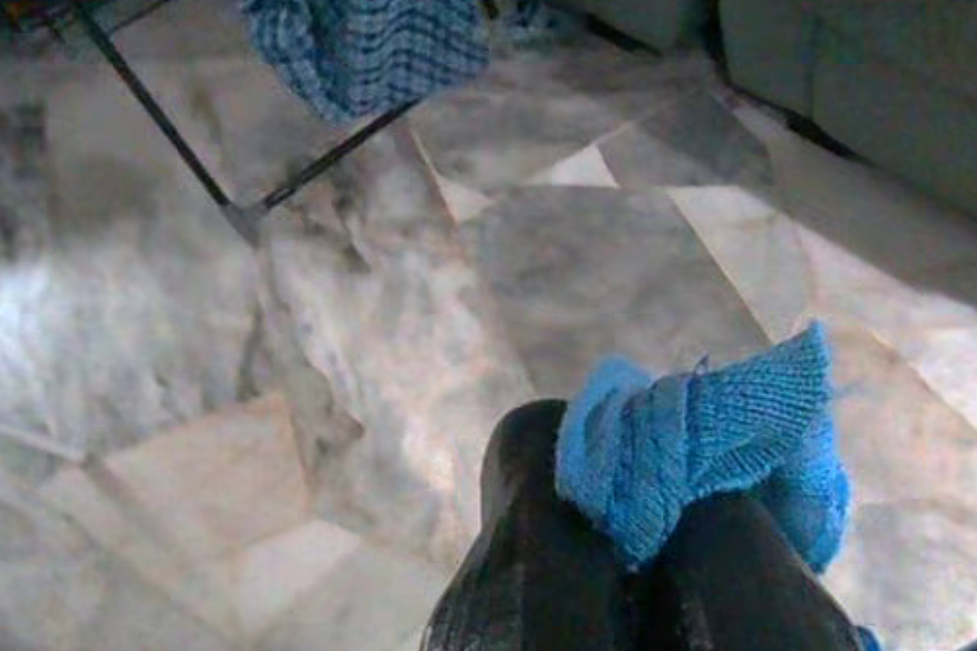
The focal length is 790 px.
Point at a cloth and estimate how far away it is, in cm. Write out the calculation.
Pixel: (367, 26)
Edge pixels: (250, 31), (482, 31)
Size in the image = 482 - 250 = 232 px
Physical size ≈ 18.8 cm
Depth = focal length × physical size / size in the image = 790 × 18.8 / 232 = 64.0 cm
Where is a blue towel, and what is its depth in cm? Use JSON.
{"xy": [644, 447], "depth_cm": 7.0}
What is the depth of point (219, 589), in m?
0.827
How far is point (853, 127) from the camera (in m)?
0.978
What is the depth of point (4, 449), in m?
0.895
